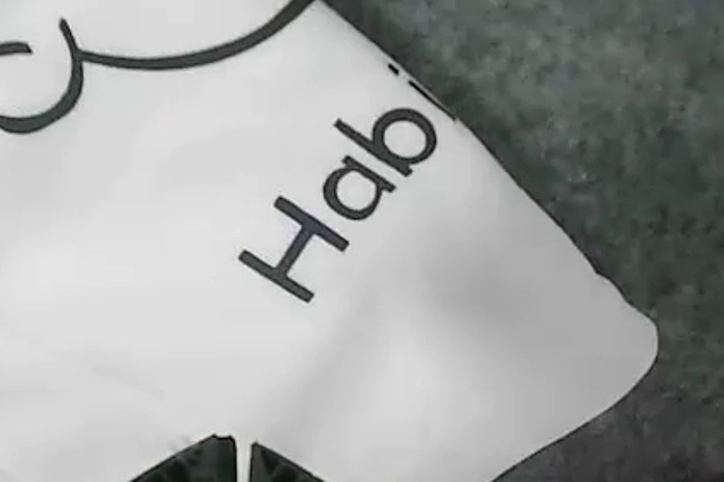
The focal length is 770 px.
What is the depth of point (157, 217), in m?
0.17
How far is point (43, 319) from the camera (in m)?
0.18
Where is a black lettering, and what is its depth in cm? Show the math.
Location: (353, 166)
Endpoints: (334, 172), (375, 208)
Size in the image = √((375 - 334)² + (208 - 172)²) = 55 px
Real size ≈ 1.2 cm
Distance = focal length · real size / size in the image = 770 · 1.2 / 55 = 16.8 cm
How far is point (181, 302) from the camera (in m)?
0.17
